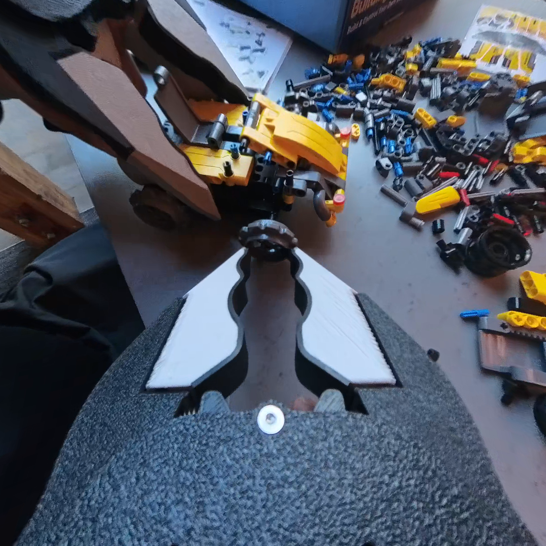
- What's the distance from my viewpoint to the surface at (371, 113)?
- From where the picture was taken, the surface at (371, 113) is about 214mm away.
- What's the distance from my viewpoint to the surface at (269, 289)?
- The surface at (269, 289) lies at roughly 167mm from the camera.
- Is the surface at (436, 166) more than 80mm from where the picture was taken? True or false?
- true
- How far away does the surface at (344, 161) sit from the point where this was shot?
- The depth of the surface at (344, 161) is 167mm.
